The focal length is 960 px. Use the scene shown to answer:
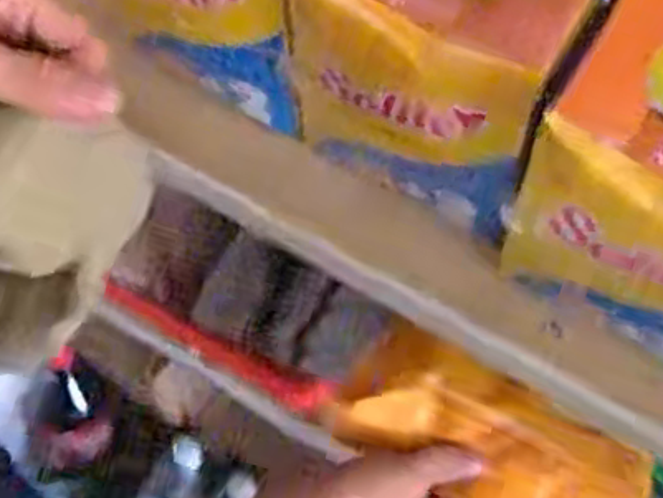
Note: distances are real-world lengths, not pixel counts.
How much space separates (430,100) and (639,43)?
2.90 inches

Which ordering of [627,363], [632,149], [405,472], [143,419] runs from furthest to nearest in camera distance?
[143,419]
[405,472]
[627,363]
[632,149]

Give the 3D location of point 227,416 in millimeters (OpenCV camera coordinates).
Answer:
(-118, 190, 1102)

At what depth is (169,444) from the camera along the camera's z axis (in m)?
1.117

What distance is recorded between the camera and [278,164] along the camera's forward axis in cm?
44.5

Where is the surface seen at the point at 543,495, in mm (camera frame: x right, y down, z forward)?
(123, 143, 551)

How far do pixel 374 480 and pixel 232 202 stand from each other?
18.7cm

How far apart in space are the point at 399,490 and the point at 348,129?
233 millimetres

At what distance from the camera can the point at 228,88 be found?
423mm

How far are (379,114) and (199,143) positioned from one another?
11.7 centimetres

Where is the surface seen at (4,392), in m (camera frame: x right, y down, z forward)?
(-0.374, 0.165, 1.125)

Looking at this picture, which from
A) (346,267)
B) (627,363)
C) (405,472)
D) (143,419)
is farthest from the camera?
(143,419)

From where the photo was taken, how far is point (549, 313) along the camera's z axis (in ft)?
1.313

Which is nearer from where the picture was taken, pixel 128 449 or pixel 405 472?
pixel 405 472

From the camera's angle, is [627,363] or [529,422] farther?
[529,422]

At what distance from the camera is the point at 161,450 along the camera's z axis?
1122 millimetres

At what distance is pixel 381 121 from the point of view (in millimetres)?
371

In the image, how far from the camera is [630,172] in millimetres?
296

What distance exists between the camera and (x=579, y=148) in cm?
29.7

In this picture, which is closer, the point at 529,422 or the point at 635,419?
the point at 635,419

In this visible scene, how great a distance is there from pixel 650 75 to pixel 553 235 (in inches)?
2.57

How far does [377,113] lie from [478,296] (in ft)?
0.326

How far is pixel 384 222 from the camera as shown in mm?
429
